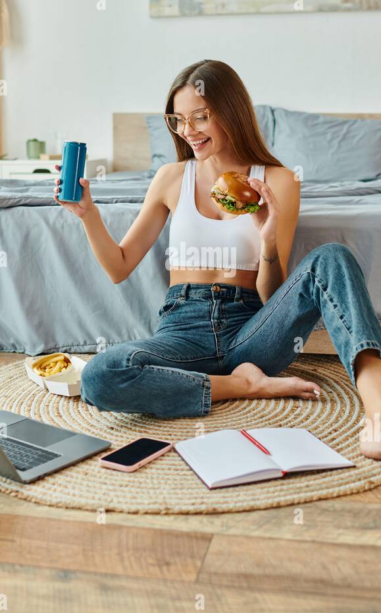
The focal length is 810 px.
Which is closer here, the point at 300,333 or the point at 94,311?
the point at 300,333

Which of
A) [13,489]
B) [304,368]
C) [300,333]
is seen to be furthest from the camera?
[304,368]

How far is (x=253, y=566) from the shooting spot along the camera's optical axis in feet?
4.66

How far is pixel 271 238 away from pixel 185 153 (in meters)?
0.45

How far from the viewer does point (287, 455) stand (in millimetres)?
1792

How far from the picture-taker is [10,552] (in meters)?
1.48

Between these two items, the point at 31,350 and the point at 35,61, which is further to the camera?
the point at 35,61

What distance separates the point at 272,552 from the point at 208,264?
0.95 metres

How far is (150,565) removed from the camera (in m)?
1.43

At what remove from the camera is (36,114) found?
5.08 meters

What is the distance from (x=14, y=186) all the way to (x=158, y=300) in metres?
0.91

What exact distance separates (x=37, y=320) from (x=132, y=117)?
2.43 meters

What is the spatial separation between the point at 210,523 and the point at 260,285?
2.54 feet

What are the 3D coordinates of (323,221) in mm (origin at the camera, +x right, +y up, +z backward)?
(424, 270, -2588)

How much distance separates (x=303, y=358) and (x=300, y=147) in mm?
1790

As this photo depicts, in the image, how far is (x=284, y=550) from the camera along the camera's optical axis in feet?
4.83

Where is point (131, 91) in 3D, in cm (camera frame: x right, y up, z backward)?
(-36, 130, -489)

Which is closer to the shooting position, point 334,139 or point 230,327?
point 230,327

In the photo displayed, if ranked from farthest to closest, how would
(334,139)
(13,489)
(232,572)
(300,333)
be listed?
(334,139) > (300,333) > (13,489) > (232,572)

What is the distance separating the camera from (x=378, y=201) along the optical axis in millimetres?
2977

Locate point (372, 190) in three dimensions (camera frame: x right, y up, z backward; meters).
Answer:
(0.72, 0.46, -3.22)

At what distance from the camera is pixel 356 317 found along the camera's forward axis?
1.87 meters

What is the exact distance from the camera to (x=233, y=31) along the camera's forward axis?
467cm
